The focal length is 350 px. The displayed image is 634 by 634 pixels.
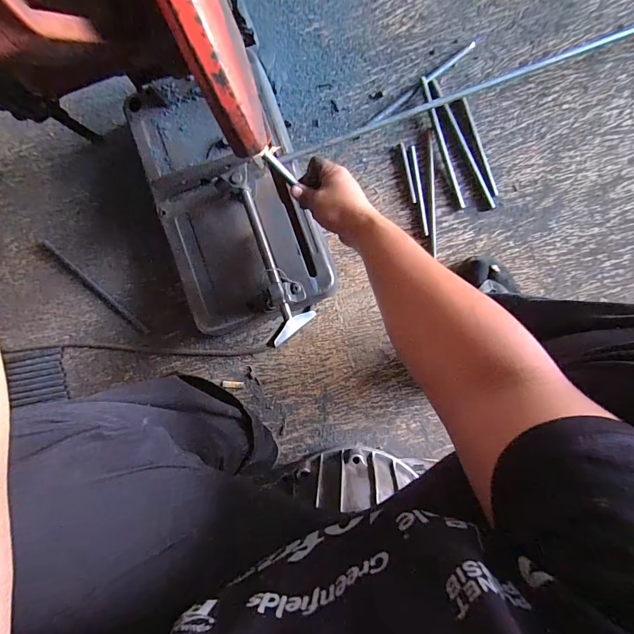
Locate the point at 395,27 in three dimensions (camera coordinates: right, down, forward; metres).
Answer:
(0.146, -0.537, 0.650)

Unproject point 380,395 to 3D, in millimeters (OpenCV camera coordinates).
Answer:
(119, 146, 653)

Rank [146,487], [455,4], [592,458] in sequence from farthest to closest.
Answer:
[455,4], [146,487], [592,458]

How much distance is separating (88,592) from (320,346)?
475mm

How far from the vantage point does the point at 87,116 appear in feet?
2.21

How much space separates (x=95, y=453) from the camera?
0.28 m

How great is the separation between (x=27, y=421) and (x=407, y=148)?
0.67 meters

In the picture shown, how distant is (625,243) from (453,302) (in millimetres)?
559

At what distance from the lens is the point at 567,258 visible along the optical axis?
62.8cm

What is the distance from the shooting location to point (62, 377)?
26.96 inches

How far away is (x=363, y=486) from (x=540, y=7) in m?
0.90

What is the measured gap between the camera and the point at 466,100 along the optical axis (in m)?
0.63

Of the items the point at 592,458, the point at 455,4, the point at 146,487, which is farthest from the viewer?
the point at 455,4

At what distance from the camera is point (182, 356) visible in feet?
2.22

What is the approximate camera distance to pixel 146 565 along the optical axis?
26.7 centimetres

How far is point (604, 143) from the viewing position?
2.054ft

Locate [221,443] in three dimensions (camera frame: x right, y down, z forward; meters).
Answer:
(-0.133, 0.175, 0.486)

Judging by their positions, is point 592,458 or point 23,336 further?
point 23,336

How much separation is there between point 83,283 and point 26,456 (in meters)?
0.53

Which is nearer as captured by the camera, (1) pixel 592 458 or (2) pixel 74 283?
(1) pixel 592 458

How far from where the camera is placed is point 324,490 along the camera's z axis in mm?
563

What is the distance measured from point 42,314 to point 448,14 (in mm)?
958
